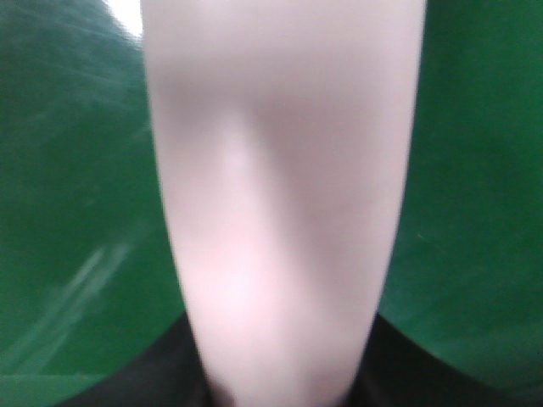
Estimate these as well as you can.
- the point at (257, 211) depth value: 7 cm.
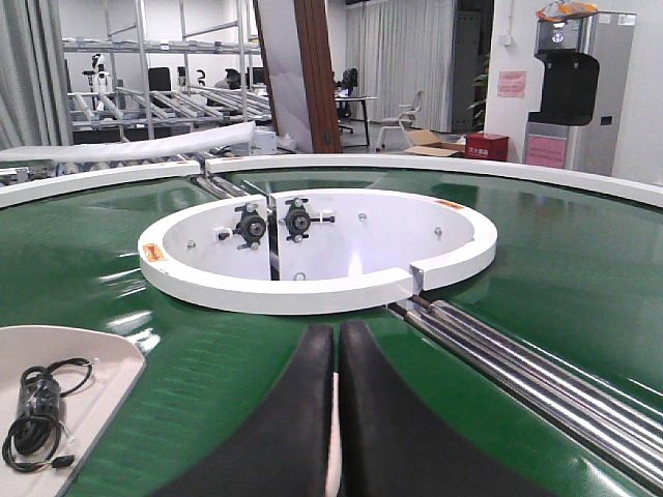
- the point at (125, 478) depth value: 42 cm.
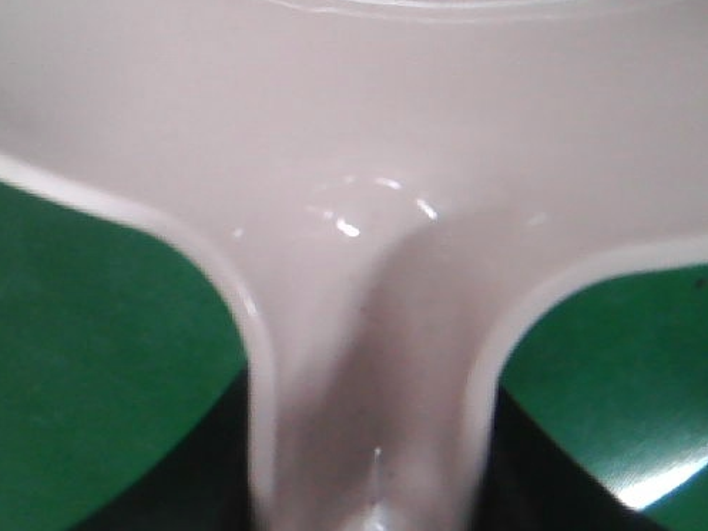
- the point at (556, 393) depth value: 19 cm.
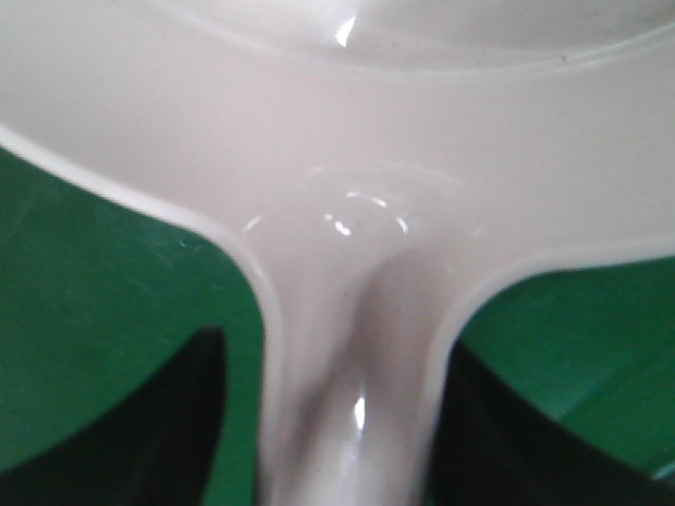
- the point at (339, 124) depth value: 13 cm.
